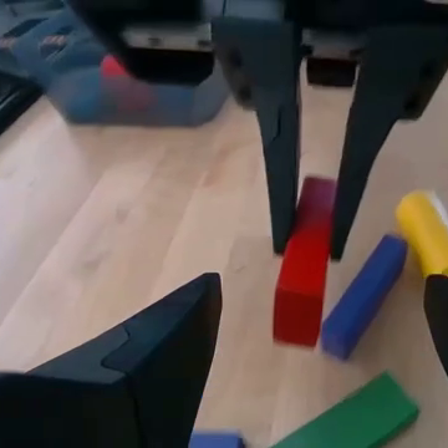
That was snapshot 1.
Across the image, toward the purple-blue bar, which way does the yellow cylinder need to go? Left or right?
left

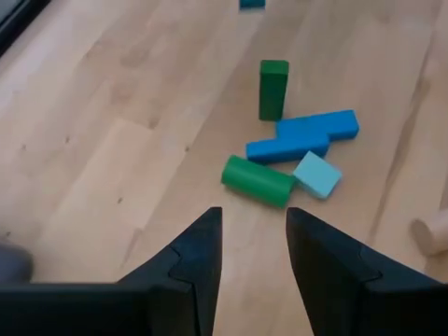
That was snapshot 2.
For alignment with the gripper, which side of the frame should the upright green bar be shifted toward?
left

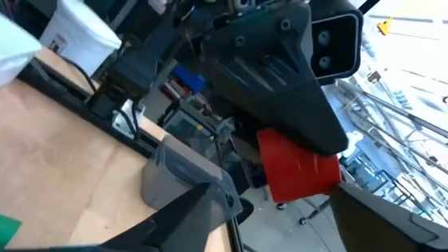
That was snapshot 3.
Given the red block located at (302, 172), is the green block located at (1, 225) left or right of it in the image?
left

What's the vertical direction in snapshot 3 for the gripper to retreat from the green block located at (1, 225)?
up

